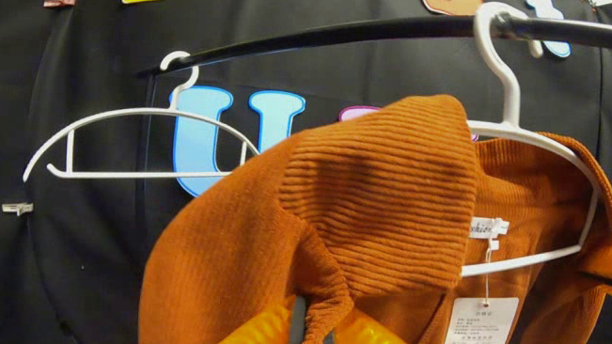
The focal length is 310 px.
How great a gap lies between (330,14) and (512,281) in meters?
0.756

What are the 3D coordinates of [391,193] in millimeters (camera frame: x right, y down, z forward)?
(34, 10, 117)

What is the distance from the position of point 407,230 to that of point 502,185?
123 mm

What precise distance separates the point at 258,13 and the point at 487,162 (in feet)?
2.305

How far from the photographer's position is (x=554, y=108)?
66.9 centimetres

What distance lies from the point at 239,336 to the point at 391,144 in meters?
0.104

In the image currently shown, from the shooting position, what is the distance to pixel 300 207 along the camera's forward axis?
124 millimetres

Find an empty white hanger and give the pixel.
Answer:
(133, 145)

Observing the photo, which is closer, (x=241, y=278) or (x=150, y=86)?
(x=241, y=278)

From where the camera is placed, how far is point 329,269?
11.9 centimetres

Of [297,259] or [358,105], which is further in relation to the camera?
[358,105]

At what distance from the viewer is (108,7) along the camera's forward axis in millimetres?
619

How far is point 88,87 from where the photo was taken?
0.651 meters

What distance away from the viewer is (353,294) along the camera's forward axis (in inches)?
4.58

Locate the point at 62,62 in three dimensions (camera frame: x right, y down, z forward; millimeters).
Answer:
(-743, -364, 626)

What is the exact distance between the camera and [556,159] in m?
0.169

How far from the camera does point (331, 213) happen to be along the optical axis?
0.411 feet

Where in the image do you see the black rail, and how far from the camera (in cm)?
(367, 33), 20.4 cm

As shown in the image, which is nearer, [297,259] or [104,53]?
[297,259]
